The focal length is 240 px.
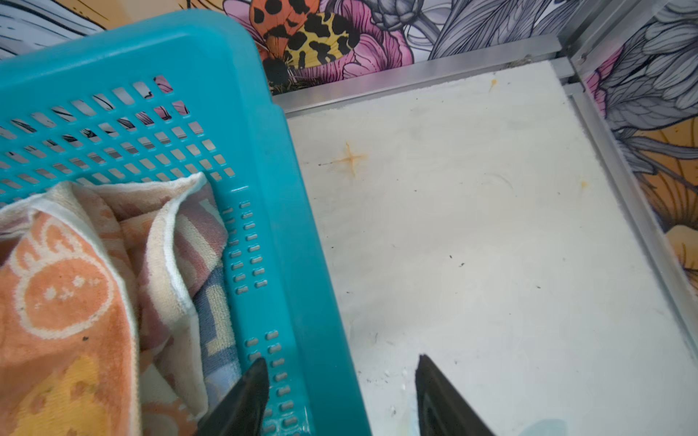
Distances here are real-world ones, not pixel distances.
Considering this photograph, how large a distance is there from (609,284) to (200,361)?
29.4cm

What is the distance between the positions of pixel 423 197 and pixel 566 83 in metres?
0.21

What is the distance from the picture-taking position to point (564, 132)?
0.21m

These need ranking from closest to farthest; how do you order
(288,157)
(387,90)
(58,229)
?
1. (288,157)
2. (58,229)
3. (387,90)

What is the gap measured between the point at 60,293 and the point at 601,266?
1.223 feet

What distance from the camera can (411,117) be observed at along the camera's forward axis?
219mm

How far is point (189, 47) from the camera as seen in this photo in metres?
0.12

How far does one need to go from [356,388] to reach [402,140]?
18.9 centimetres

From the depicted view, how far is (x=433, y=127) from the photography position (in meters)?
0.22

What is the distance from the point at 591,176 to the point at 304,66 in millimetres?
264

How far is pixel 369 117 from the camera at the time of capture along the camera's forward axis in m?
0.22

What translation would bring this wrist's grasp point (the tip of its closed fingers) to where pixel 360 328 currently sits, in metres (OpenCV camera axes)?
(0.014, 0.017, 0.085)

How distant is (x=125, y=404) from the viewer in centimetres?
13.0

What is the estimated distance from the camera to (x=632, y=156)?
0.814 feet

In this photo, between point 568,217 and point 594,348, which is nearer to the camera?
point 594,348

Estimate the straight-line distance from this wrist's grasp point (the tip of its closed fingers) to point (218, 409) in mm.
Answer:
43

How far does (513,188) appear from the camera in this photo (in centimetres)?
20.1

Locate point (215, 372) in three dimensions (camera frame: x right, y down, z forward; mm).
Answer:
(-81, 84, 155)

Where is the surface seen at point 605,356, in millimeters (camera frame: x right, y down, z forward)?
(185, 82, 171)

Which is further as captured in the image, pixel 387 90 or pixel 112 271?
pixel 387 90

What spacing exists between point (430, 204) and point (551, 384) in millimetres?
143

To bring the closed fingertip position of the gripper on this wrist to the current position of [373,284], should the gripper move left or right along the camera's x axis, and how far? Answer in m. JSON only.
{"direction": "right", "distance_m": 0.025}

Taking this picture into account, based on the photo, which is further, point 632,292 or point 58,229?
point 632,292

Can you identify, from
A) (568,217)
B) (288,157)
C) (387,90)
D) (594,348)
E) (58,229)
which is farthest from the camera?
(387,90)

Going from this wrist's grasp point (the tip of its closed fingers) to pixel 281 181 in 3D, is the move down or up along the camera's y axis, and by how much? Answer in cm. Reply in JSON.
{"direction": "up", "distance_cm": 6.9}

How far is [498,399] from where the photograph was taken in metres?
0.17

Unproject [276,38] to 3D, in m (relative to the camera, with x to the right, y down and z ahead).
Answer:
(-0.055, -0.149, 0.202)
